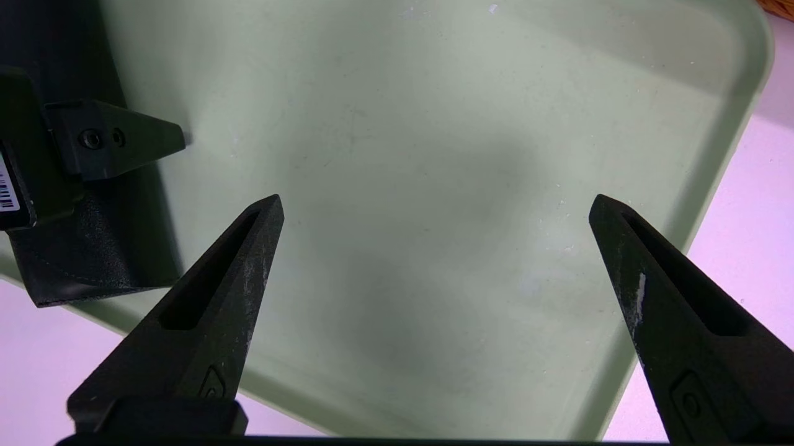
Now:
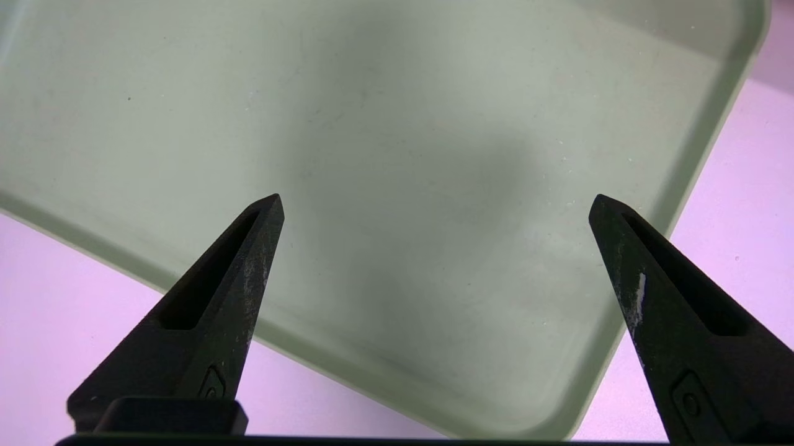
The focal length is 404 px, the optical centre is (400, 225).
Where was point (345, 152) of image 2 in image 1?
[335, 199]
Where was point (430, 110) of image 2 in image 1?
[422, 154]
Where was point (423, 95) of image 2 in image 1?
[414, 138]
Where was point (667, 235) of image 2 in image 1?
hidden
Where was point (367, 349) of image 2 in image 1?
[363, 401]
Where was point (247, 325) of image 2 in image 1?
on the gripper
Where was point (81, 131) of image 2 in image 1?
hidden
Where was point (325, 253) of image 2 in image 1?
[318, 304]
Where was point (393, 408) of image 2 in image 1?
out of view
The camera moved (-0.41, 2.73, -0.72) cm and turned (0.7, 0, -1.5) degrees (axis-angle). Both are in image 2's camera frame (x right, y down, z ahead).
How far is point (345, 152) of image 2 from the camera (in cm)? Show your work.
In image 1: (335, 199)
Lens distortion: small
Without the rotation = (335, 199) rotated by (-0.7, 0, 1.5) degrees = (336, 202)
Parallax in y = 202 - 152 = 50 px
Pixels from centre = 202 - 225 = -23 px
Depth = (focal length * move down - pixels from centre * move ahead) / parallax = (404 * 2.73 - (-23) * (-0.72)) / 50 = (1102.92 - 16.56) / 50 = 1086.36 / 50 = 21.7 cm
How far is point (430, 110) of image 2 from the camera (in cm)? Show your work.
In image 1: (422, 154)
Lens distortion: small
Without the rotation = (422, 154) rotated by (-0.7, 0, 1.5) degrees = (424, 160)
Parallax in y = 160 - 110 = 50 px
Pixels from centre = 160 - 225 = -65 px
Depth = (focal length * move down - pixels from centre * move ahead) / parallax = (404 * 2.73 - (-65) * (-0.72)) / 50 = (1102.92 - 46.8) / 50 = 1056.12 / 50 = 21.1 cm
